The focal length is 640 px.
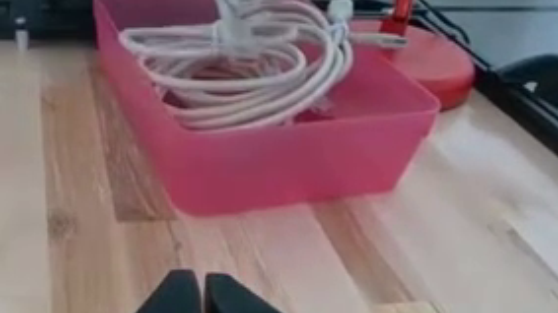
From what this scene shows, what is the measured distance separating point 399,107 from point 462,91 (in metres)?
0.15

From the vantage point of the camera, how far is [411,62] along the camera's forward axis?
609 mm

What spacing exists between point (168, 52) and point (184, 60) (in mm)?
13

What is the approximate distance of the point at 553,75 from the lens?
0.63 meters

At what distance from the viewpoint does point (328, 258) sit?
390mm

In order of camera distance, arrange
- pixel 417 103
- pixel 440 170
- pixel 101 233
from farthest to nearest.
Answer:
pixel 440 170 > pixel 417 103 > pixel 101 233

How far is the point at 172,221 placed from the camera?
39.4 cm

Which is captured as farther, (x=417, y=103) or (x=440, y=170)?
(x=440, y=170)

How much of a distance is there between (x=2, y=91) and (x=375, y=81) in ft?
0.95

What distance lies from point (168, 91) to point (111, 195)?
0.08 metres

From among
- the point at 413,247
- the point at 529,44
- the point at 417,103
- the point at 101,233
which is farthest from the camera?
the point at 529,44

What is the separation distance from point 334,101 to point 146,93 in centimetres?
16.2

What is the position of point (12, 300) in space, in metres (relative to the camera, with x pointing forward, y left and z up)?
(0.313, 0.138, -0.075)

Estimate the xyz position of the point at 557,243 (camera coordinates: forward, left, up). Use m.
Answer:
(0.446, -0.170, -0.056)

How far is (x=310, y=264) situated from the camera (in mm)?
384

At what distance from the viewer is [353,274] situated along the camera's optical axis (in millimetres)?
383

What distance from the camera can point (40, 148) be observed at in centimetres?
43.7

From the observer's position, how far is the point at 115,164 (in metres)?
0.44

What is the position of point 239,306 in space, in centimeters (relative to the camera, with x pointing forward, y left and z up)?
(8.8, 0.6, -2.1)

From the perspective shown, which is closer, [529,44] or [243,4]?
[243,4]

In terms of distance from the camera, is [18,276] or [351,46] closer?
[18,276]

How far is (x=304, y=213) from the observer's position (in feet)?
1.40
